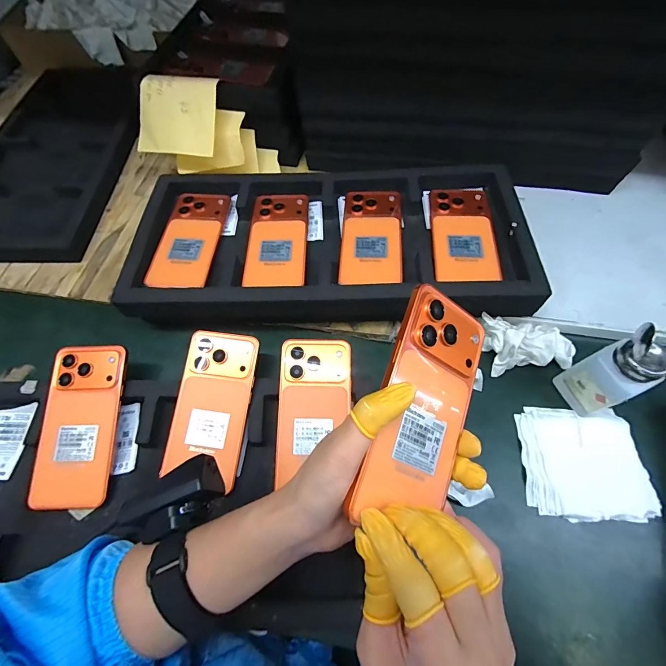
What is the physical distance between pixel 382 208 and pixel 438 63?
19.4 cm

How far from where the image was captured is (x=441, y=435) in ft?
0.784

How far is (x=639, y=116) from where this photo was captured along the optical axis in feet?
1.451

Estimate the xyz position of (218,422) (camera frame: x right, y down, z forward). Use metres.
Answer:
(-0.119, 0.092, 0.359)

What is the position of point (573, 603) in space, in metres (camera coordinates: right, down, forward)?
(0.220, 0.248, 0.318)

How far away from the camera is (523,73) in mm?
438

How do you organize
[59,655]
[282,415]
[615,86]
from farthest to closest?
[615,86], [282,415], [59,655]

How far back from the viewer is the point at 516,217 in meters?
0.417

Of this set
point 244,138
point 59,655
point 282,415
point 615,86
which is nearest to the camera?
point 59,655

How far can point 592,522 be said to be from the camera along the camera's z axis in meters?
0.347

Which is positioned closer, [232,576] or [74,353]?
[232,576]

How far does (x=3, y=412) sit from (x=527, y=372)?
0.616 m

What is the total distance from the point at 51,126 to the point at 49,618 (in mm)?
808

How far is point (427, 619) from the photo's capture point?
157mm

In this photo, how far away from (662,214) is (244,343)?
62.9 cm

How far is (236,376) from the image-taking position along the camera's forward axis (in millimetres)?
371

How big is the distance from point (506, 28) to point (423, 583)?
0.559 metres

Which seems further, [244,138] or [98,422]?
[244,138]

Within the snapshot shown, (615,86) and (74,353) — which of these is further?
(615,86)

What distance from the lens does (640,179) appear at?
555 millimetres

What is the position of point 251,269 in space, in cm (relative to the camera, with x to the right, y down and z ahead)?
(-9.7, -7.6, 41.7)

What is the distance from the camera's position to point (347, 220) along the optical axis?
45.7 centimetres

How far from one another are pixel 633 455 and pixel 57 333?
0.698 m
